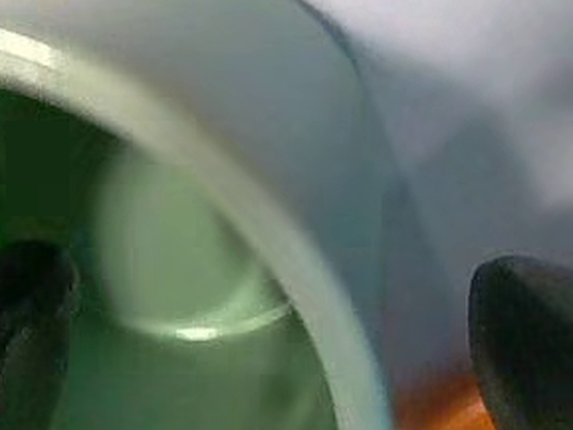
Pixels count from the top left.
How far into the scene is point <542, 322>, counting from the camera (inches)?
~3.4 inches
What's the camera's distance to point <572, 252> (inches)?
~5.5 inches
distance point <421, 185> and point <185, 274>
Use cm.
~4.5 centimetres
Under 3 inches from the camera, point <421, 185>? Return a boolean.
false
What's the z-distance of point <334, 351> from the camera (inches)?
~3.0 inches
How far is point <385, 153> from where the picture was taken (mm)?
~138 millimetres
